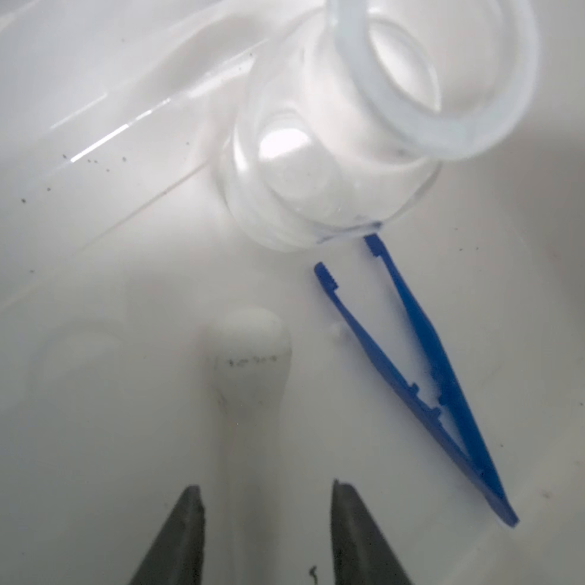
A person stands opposite the camera, facing it. Is 'reach left from the white pestle seen at column 248, row 337' the right advice for getting the blue tweezers seen at column 474, row 462? Return JSON. -> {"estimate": "yes"}
Were the blue tweezers seen at column 474, row 462 swapped with the white pestle seen at column 248, row 337, would the blue tweezers seen at column 474, row 462 move toward the left side of the frame? Return JSON. -> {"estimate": "yes"}
